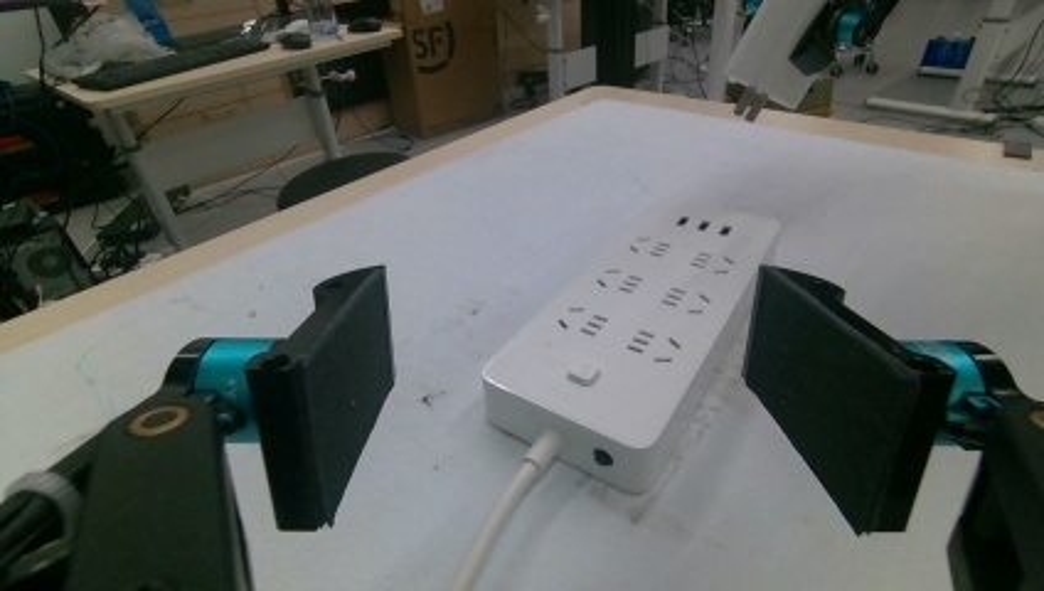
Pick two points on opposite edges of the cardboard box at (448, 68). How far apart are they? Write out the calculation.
Actual span ≈ 58.7 cm
Edges: (385, 68), (498, 68)
Span in pixels = 498 − 385 = 113 px
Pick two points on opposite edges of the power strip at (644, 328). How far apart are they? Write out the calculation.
Actual span ≈ 8.8 cm
Edges: (568, 287), (715, 367)
Span in pixels = √((715 − 568)² + (367 − 287)²) = 167 px
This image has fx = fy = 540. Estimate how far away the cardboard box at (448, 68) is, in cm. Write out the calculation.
Distance = focal length × actual span / span in pixels = 540 × 58.7 / 113 = 280.5 cm
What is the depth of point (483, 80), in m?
2.805
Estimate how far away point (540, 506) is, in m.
0.225
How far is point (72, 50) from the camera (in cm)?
127.4
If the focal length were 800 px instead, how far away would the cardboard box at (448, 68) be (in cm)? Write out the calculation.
Distance = focal length × actual span / span in pixels = 800 × 58.7 / 113 = 415.6 cm
